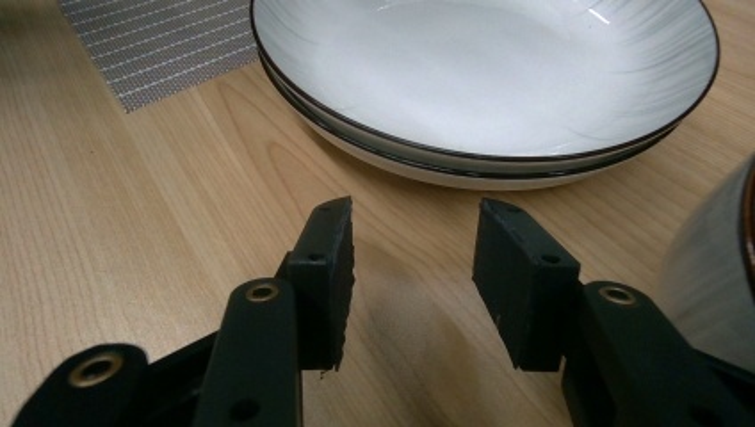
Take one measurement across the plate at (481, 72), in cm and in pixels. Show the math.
Real size ≈ 14.0 cm
Opposite edges: (285, 80), (711, 80)
Apparent size = 711 - 285 = 426 px
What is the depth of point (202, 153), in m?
0.160
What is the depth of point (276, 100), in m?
0.179
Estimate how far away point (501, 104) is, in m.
0.167
